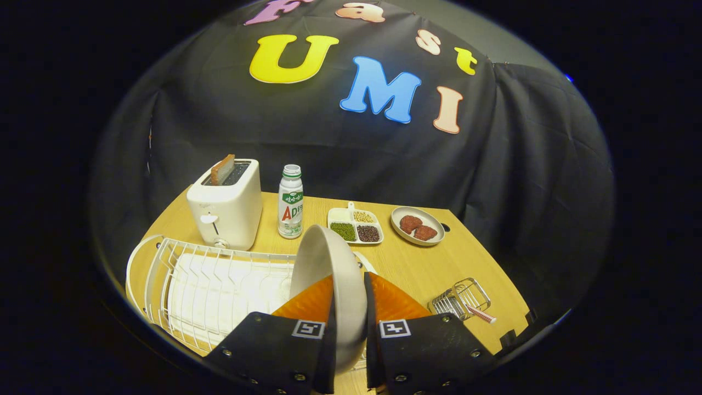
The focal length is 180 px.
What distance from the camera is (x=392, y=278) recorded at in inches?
15.28

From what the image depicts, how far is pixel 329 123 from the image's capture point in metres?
0.635

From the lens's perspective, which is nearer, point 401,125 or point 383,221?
point 383,221

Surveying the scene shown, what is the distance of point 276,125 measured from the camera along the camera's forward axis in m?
0.566

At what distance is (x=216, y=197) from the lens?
0.778 feet

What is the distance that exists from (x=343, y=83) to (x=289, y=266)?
0.724 m

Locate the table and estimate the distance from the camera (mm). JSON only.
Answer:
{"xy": [417, 264], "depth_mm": 450}

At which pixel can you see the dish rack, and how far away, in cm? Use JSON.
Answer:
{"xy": [219, 285], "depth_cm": 23.3}

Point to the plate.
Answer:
(349,284)

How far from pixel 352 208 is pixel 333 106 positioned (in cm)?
45.4

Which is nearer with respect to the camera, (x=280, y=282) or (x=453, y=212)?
(x=280, y=282)

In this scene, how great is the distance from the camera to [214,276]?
242 mm

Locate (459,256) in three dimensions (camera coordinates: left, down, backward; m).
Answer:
(-0.349, 0.198, -0.504)

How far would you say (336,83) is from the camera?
0.537 metres

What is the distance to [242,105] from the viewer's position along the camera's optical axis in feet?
1.517

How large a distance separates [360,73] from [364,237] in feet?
2.321

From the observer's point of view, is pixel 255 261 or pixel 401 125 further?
pixel 401 125

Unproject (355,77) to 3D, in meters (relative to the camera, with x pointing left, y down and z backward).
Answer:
(-0.002, -0.580, -0.537)

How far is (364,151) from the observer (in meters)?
0.750

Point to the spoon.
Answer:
(481, 314)

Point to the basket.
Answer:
(459, 298)

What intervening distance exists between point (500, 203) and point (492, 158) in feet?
1.001
